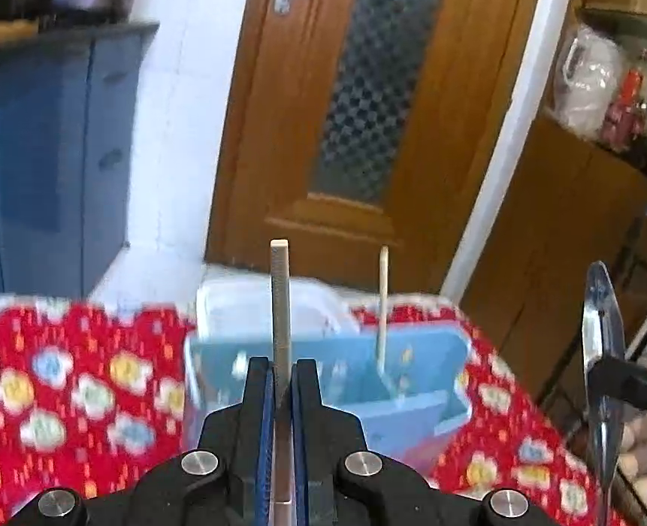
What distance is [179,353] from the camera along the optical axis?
43.0 centimetres

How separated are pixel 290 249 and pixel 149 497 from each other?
1.524 meters

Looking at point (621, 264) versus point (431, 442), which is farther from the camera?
point (621, 264)

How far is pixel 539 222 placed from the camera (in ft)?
3.910

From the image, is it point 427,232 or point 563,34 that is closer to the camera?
point 563,34

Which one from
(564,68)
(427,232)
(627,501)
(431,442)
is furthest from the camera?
(427,232)

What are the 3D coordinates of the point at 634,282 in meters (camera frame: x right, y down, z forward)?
(0.397, 0.027, 0.494)

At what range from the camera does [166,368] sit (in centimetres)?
40.9

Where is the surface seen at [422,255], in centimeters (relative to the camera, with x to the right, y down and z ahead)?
(35.6, -2.7, 163.9)

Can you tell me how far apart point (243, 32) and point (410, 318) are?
1058 millimetres

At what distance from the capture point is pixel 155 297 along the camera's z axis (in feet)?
4.585

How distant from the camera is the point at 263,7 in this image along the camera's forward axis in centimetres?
119.6

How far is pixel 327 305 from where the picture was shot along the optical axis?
1.430ft

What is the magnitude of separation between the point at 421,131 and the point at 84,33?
3.372 feet

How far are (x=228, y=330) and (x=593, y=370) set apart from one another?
0.308 meters

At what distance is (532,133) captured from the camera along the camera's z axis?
4.198ft

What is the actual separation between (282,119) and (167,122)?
37.3cm

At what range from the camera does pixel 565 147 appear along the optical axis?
3.642 ft

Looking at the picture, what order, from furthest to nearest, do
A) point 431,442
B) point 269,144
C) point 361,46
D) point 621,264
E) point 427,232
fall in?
point 427,232 → point 269,144 → point 361,46 → point 621,264 → point 431,442

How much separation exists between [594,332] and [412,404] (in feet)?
0.356

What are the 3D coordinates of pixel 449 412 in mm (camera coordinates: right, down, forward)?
(95, 111, 324)

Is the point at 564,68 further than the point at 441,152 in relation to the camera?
No

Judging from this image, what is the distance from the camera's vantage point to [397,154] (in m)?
1.461
